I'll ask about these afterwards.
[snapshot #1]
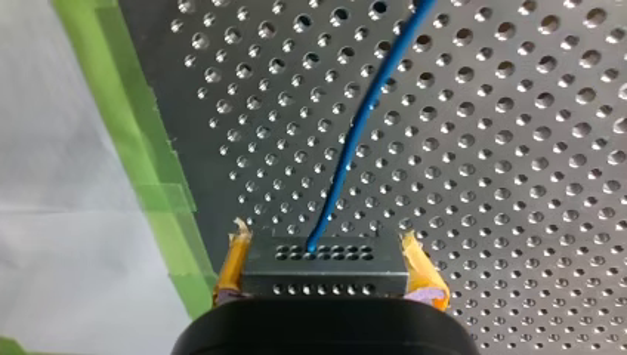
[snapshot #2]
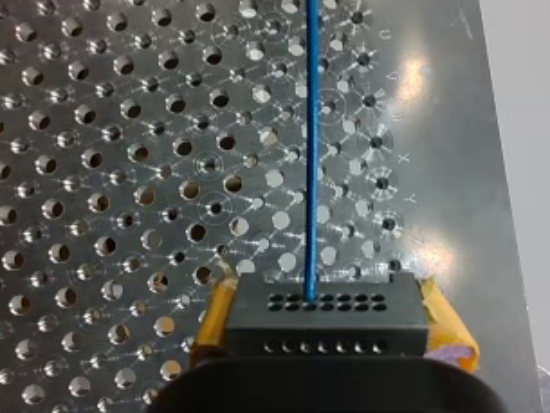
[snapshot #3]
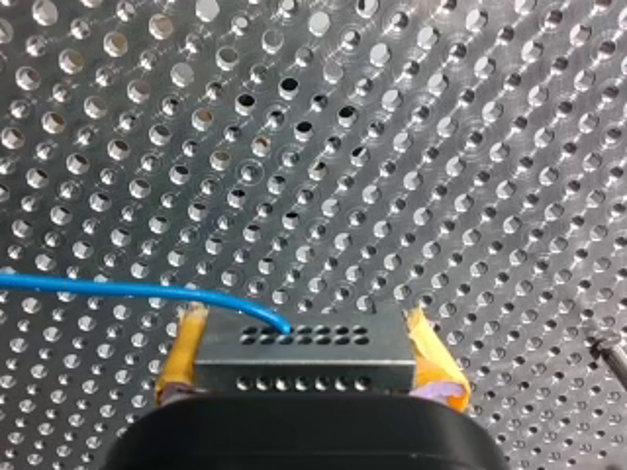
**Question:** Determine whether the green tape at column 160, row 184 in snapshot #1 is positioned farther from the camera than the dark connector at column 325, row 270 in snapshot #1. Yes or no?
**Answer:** Yes.

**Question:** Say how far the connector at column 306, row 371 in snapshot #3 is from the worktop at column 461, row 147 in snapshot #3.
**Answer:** 19 centimeters.

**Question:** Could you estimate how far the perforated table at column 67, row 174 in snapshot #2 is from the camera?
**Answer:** 25 centimeters.

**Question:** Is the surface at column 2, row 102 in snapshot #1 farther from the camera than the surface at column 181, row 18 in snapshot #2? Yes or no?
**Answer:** Yes.

